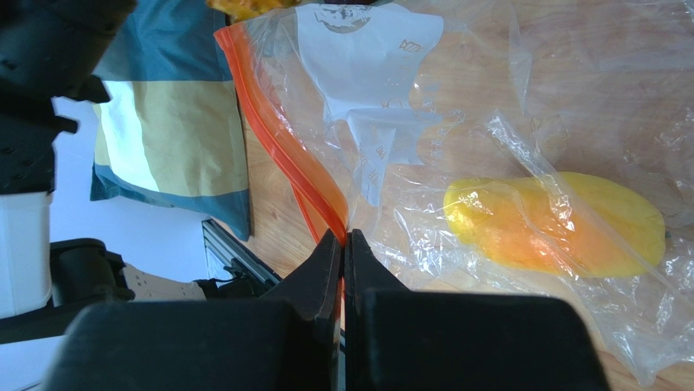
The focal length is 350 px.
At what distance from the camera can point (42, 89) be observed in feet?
0.664

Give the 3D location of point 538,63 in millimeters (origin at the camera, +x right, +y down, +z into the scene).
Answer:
(132, -89, 235)

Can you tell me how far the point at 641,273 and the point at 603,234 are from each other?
1.36 inches

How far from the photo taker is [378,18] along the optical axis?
308mm

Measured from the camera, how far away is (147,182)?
0.625m

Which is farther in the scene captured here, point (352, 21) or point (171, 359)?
point (352, 21)

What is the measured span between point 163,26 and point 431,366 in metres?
0.619

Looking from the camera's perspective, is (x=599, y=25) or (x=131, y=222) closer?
(x=599, y=25)

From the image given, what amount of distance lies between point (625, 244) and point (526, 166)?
0.079 m

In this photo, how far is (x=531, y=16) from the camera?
0.232 metres

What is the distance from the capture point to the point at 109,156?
0.655 m

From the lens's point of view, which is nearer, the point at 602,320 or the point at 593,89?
the point at 593,89

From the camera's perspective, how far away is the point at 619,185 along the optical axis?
0.212 m

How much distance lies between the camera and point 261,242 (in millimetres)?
659

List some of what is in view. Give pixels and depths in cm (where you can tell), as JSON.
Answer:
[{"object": "mango", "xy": [562, 224], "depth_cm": 22.0}, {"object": "orange zipper", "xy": [277, 138]}]

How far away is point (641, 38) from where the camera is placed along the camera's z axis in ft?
0.630

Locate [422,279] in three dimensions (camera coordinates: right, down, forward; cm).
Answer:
(8.1, 8.6, 35.3)

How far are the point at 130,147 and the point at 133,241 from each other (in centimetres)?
35.1
